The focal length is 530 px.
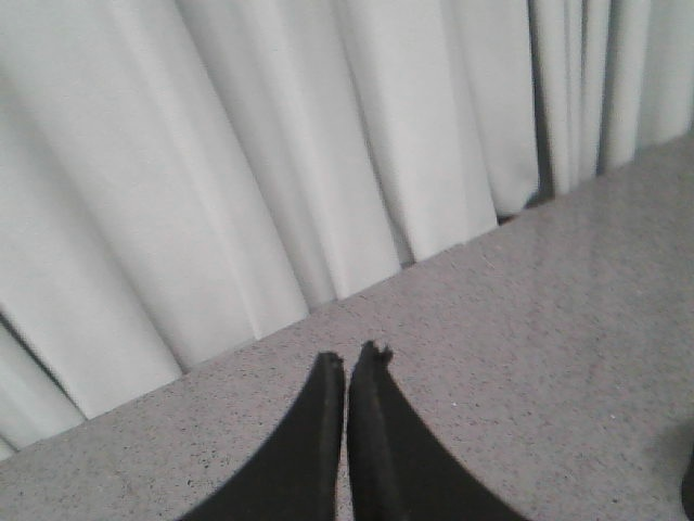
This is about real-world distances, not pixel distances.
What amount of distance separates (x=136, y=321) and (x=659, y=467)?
1.579 feet

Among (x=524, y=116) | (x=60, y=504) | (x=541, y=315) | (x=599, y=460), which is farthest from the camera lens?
(x=524, y=116)

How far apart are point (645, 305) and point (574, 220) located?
16.2cm

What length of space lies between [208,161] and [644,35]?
57.1cm

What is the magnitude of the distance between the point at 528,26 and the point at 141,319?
529mm

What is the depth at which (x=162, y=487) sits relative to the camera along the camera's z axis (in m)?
0.48

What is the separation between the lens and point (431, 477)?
0.229ft

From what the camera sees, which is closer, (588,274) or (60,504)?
(60,504)

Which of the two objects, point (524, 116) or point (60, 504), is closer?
point (60, 504)

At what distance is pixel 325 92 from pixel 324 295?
0.814 feet

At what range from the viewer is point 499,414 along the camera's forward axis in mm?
488

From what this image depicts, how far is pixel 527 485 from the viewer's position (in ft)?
1.41

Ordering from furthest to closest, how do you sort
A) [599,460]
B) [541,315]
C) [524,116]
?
[524,116], [541,315], [599,460]

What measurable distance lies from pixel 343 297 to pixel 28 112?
374 mm

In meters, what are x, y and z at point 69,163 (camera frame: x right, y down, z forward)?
(-0.239, -0.065, 0.464)

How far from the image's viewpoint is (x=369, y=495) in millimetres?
75

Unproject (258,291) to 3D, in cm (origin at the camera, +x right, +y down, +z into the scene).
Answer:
(-9.7, 5.7, 58.1)

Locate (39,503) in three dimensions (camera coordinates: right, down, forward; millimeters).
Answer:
(-282, 241, 492)

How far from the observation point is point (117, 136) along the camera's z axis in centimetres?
46.8

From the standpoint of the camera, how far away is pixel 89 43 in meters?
0.42

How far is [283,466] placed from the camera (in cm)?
7.2

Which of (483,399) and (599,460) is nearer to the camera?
(599,460)

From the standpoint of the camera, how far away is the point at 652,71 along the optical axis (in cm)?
74.1
